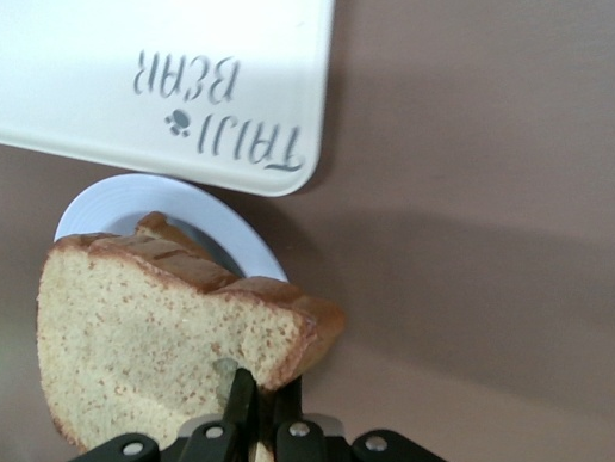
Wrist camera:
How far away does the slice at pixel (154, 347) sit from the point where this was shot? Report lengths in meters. 0.169 meters
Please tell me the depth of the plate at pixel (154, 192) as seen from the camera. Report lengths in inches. 12.7 inches
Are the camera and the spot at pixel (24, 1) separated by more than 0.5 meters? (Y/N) N
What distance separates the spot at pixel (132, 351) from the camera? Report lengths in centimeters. 17.4 centimeters
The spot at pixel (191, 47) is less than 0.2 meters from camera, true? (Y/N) N
